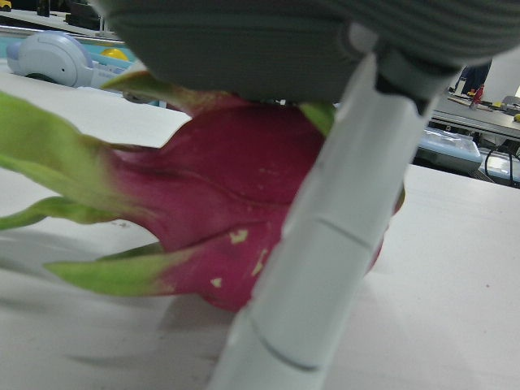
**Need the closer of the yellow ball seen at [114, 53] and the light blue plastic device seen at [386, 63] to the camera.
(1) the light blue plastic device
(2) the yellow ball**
(1) the light blue plastic device

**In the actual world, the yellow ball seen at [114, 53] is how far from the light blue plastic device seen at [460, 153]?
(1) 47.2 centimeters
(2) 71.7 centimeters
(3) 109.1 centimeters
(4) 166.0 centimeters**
(2) 71.7 centimeters

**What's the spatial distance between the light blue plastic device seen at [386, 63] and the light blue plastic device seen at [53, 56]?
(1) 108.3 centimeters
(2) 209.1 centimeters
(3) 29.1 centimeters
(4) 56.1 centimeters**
(4) 56.1 centimeters

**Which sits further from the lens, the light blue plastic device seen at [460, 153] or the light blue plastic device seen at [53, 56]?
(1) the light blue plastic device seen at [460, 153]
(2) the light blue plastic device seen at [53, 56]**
(1) the light blue plastic device seen at [460, 153]

